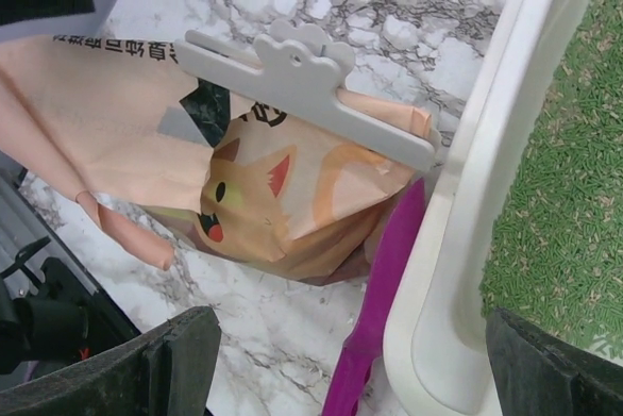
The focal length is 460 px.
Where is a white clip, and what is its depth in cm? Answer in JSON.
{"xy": [290, 79], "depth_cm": 22.2}
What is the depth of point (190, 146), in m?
0.252
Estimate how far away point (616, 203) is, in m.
0.289
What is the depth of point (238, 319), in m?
0.413
